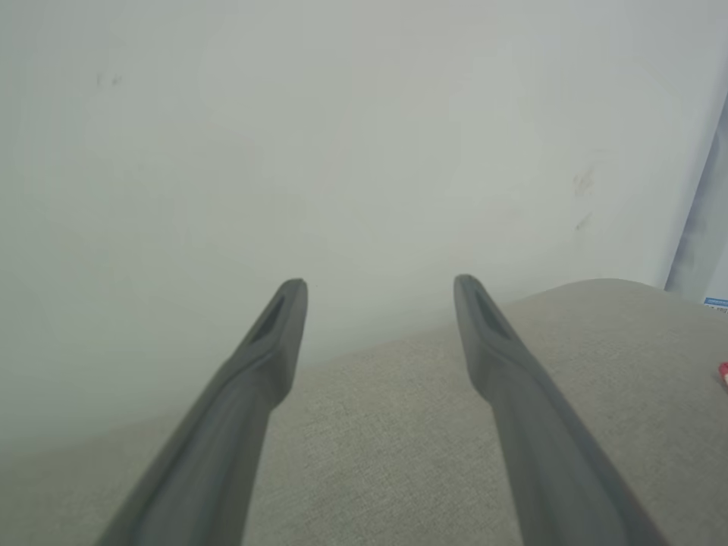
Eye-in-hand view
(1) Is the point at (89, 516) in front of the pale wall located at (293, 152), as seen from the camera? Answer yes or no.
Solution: yes
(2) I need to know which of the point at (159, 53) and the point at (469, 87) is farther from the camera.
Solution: the point at (469, 87)
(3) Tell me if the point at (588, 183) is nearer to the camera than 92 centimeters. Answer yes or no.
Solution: yes
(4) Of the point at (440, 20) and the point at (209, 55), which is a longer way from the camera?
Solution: the point at (440, 20)
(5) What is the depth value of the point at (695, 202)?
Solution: 90.8 centimeters
